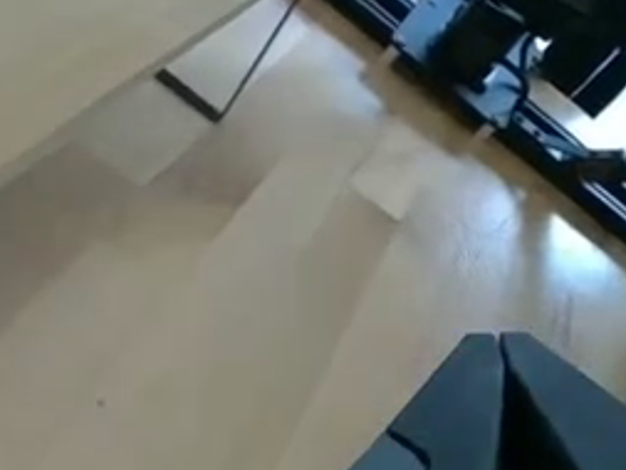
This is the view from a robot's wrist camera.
| camera-nearest of point (164, 347) and point (565, 228) | Point (164, 347). |
| point (545, 305) distance from viewpoint | 61 cm. |
| depth to point (543, 305) | 61 cm. |
| point (110, 60) camera depth | 30 cm. |
| point (300, 40) observed depth | 66 cm. |
| distance from camera to point (40, 80) | 27 cm. |
